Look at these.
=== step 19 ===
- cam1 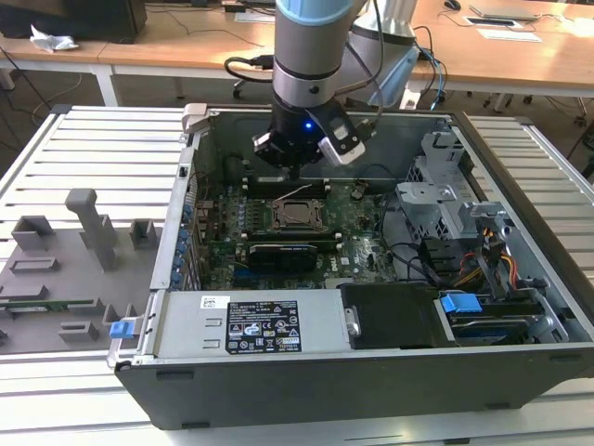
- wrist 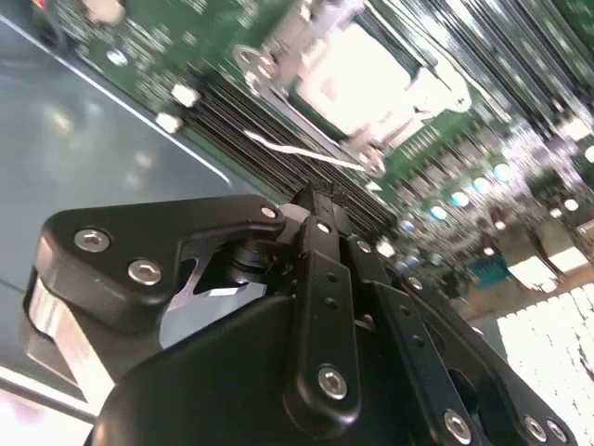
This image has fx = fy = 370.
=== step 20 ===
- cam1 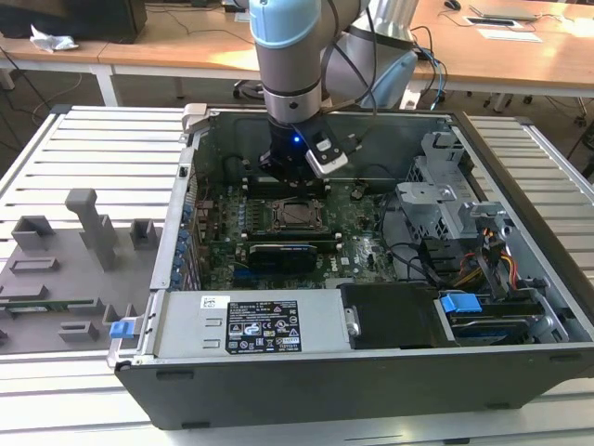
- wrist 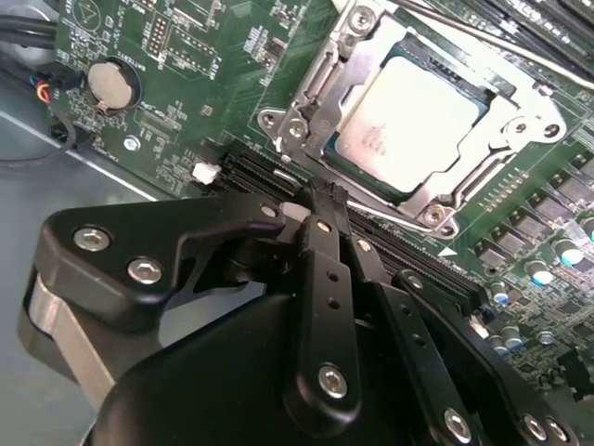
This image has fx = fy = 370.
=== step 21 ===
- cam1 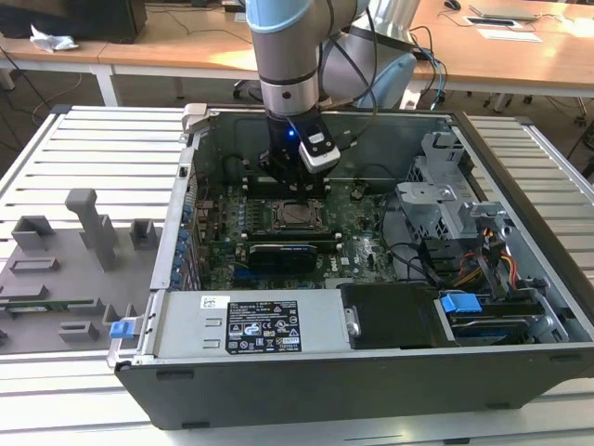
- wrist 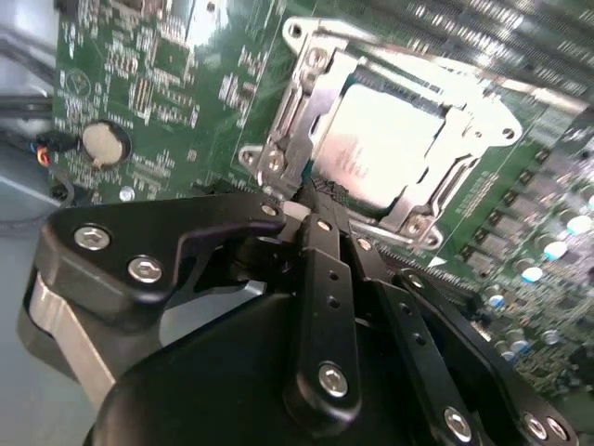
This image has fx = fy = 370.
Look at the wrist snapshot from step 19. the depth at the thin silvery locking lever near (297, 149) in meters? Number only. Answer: 0.212
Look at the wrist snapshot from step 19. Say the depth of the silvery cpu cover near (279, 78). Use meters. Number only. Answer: 0.181
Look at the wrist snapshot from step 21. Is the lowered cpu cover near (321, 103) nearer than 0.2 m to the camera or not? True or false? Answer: true
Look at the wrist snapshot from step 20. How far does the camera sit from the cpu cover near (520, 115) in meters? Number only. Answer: 0.133
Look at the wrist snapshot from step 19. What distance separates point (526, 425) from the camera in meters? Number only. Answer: 0.076
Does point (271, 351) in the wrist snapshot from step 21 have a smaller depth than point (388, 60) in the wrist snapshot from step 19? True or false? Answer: true
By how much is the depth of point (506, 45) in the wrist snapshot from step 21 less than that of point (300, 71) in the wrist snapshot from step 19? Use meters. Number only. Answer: 0.044
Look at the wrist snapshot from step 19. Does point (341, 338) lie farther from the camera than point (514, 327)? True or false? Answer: false
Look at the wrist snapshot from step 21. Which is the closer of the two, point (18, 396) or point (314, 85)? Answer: point (18, 396)
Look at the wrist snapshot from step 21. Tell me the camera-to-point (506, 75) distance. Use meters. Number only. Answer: 0.137
